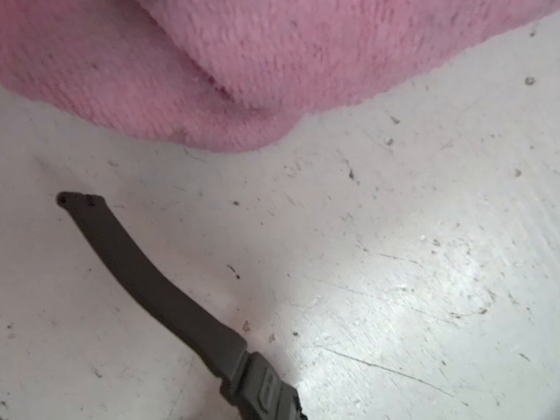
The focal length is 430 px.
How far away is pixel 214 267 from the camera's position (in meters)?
0.14

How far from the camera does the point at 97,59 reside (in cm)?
11.5

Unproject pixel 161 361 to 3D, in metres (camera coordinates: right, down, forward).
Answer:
(-0.040, 0.049, 0.144)

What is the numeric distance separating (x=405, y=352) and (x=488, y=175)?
62mm

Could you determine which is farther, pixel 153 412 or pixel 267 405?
pixel 153 412

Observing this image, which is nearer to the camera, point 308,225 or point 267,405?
point 267,405

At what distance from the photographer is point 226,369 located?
0.11 metres

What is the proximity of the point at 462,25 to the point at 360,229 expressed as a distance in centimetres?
6.0

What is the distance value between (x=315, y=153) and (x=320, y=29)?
0.04 metres

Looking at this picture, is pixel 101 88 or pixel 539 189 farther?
pixel 539 189

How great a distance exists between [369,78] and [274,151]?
0.04m

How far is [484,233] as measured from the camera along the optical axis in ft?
0.46

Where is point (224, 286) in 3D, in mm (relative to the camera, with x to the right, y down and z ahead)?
(-18, 24, 140)

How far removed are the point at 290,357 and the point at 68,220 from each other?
0.274 ft

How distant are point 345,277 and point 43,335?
10.2 centimetres

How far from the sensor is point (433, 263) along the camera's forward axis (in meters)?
0.14

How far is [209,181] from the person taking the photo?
0.14 meters

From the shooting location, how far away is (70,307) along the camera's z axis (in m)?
0.14

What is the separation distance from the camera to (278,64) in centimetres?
10.5

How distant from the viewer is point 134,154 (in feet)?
0.44

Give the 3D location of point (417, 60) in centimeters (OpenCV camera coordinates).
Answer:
(3.7, -3.7, 11.6)
